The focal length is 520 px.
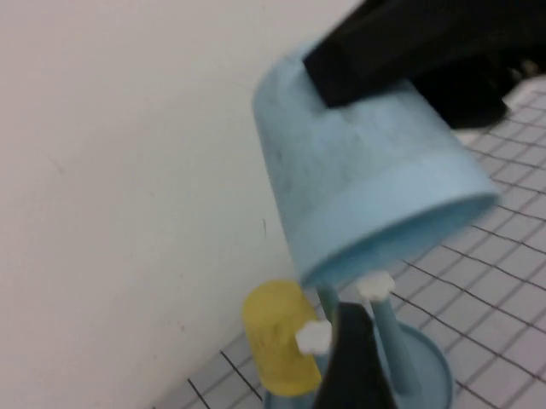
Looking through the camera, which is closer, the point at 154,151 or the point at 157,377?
the point at 154,151

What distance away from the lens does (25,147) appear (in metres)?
0.436

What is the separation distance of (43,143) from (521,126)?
0.743 metres

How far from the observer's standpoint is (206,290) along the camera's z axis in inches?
23.70

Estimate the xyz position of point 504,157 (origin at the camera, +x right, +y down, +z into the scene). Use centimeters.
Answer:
(35.6, -8.1, 80.8)

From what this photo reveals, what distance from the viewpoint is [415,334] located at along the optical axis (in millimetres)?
561

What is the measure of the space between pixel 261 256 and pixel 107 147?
238 mm

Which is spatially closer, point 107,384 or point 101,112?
point 101,112

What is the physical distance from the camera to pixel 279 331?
443mm

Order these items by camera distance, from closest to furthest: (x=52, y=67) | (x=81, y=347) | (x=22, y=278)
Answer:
(x=52, y=67)
(x=22, y=278)
(x=81, y=347)

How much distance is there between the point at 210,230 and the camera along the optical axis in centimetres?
57.6

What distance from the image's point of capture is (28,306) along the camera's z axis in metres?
0.483

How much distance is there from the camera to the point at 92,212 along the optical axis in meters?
0.489

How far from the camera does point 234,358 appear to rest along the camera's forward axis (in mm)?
632

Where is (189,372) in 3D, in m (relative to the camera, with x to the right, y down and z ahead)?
(-0.101, 0.196, 0.624)

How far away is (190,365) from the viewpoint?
62.2cm

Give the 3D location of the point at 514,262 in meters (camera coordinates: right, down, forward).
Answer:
(0.282, 0.063, 0.614)

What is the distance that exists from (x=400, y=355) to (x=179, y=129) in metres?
0.300

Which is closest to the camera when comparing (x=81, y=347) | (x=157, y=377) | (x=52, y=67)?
(x=52, y=67)

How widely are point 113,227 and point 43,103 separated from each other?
0.439 feet

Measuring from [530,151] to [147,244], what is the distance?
59.7 cm

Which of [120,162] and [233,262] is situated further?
[233,262]

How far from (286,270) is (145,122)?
0.903 feet
